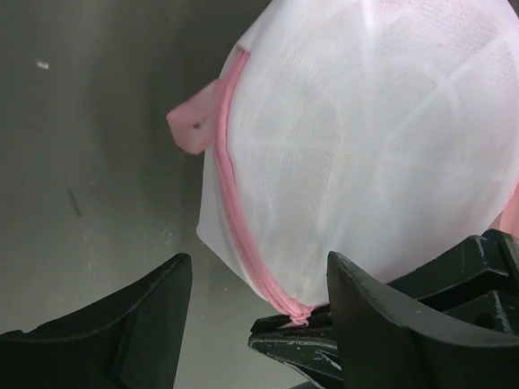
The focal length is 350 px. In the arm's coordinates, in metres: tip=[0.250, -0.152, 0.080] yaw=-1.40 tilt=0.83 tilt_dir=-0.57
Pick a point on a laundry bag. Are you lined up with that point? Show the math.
Laundry bag: at (363, 127)
Going straight down, the gripper lands at: (248, 255)
Offset right in the image ≈ 0.063 m
Offset up in the image ≈ 0.052 m
Image right, in the arm's axes = (cos(yaw), sin(yaw)) = (cos(-1.40), sin(-1.40)) = (0.170, -0.985)
Image up, in the arm's axes = (-sin(yaw), cos(yaw)) = (0.985, 0.170)
Move = offset right · image right + offset up · image up = 0.063 · (0.170, -0.985) + 0.052 · (0.985, 0.170) = (0.062, -0.053) m
Goal = tip + move = (0.250, -0.152) + (0.062, -0.053) = (0.312, -0.205) m
Distance to move = √(0.062² + (-0.053)²) = 0.082 m
Lined up (within 0.02 m)? 0.082 ≥ 0.02, so no
